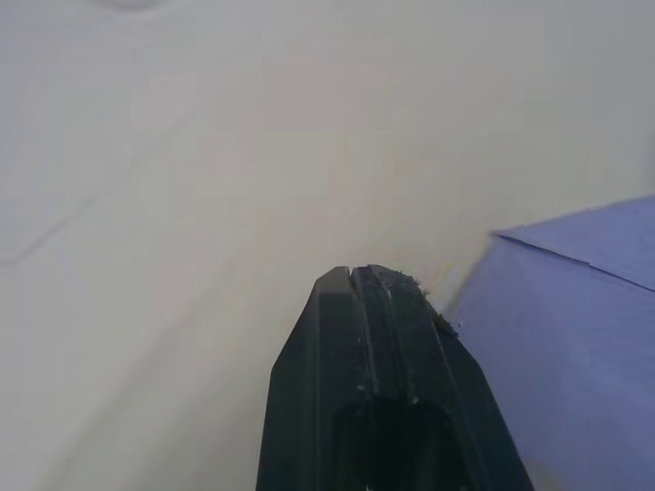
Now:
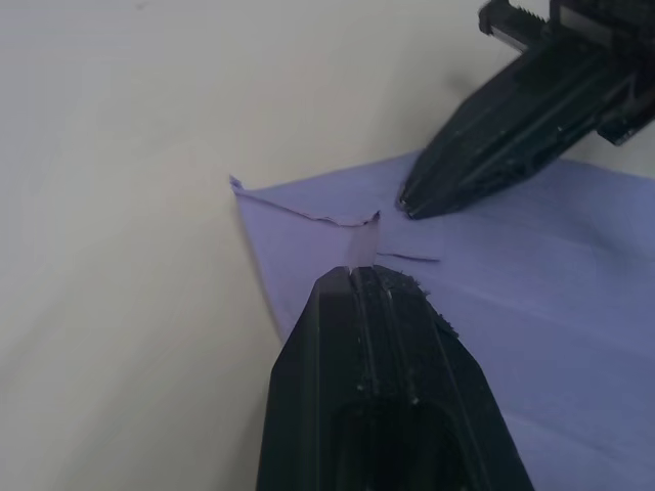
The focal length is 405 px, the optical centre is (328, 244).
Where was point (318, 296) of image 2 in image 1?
on the gripper
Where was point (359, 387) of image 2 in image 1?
on the gripper
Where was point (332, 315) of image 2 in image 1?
on the gripper
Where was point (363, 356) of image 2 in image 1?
on the gripper
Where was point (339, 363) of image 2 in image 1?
on the gripper
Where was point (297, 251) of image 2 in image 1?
hidden
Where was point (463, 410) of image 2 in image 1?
on the gripper
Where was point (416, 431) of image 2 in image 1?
on the gripper
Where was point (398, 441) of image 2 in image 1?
on the gripper
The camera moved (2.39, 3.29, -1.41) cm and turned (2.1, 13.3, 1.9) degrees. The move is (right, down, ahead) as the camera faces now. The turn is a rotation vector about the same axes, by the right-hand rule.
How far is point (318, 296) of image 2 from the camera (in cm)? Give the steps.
In image 1: it moves with the camera, so can't triangulate
Depth: about 7.0 cm
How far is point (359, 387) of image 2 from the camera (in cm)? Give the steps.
In image 1: it moves with the camera, so can't triangulate
Depth: about 5.5 cm
